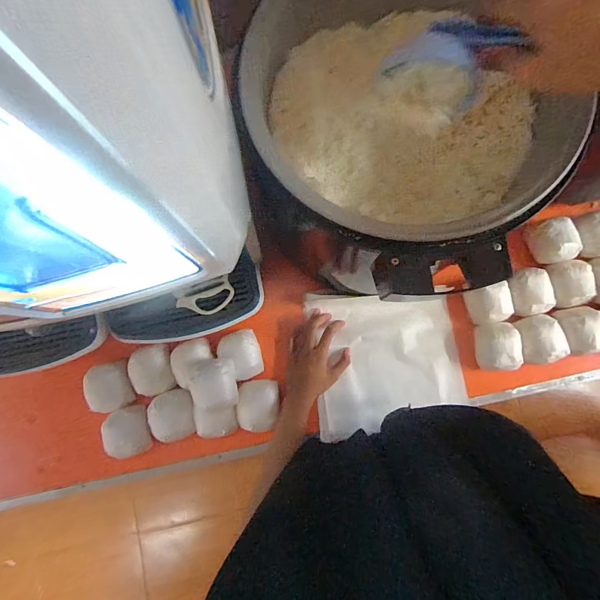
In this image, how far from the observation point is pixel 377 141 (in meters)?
0.461

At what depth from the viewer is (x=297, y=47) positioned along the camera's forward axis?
16.80 inches

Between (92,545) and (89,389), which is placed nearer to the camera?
(89,389)

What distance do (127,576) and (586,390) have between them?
2151mm

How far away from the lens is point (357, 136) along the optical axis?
1.520 feet

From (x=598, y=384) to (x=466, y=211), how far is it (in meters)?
1.509

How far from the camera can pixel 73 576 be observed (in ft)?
4.818

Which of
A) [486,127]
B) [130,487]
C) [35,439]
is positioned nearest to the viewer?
[486,127]

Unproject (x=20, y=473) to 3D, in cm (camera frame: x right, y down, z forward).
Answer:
(-59.5, 37.0, 72.2)

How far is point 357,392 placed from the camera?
615 mm

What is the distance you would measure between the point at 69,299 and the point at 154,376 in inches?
15.31

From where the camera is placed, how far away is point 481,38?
0.982ft

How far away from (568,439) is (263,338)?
1.572m

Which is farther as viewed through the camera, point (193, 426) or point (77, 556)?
point (77, 556)

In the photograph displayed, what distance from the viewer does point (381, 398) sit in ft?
1.999

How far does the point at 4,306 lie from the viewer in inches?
7.94

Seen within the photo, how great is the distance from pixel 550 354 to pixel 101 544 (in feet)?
6.024

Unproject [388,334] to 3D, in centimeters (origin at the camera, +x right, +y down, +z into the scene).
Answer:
(16.3, 6.4, 62.7)

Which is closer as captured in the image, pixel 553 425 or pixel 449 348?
pixel 449 348

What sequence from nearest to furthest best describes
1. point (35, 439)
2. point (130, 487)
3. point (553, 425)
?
point (35, 439) < point (130, 487) < point (553, 425)

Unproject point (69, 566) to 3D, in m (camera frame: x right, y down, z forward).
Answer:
(-0.998, 1.151, 1.463)

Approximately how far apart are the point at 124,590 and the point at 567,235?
2.084 meters

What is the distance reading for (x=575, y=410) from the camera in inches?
57.17
